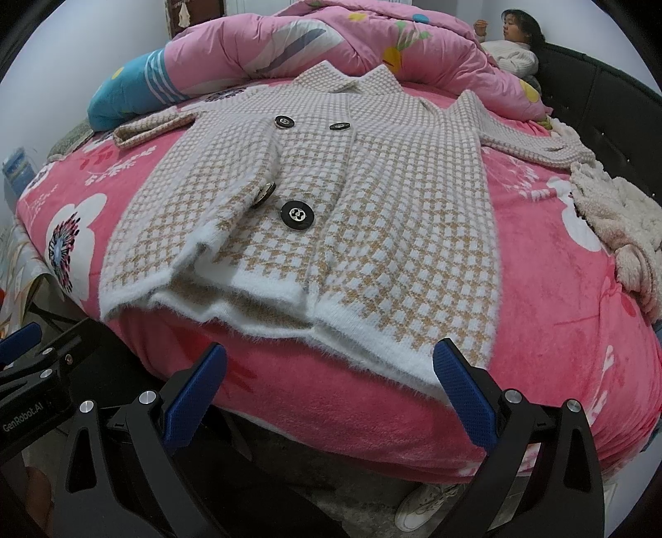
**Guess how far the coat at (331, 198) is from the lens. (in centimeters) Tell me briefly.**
In this image, the depth of the coat at (331, 198) is roughly 21.5 cm.

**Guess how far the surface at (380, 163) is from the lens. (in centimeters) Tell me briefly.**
In this image, the depth of the surface at (380, 163) is roughly 25.0 cm.

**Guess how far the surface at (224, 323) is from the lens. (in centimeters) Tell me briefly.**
In this image, the depth of the surface at (224, 323) is roughly 16.9 cm.

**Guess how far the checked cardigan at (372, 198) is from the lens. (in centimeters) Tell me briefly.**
In this image, the depth of the checked cardigan at (372, 198) is roughly 20.5 cm.

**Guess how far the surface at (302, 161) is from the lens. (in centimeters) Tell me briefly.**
In this image, the depth of the surface at (302, 161) is roughly 24.5 cm.

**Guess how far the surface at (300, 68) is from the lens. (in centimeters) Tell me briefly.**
In this image, the depth of the surface at (300, 68) is roughly 56.7 cm.

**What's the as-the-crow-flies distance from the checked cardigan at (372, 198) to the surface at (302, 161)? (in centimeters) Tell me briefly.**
From the checked cardigan at (372, 198) to the surface at (302, 161) it is 9.2 cm.

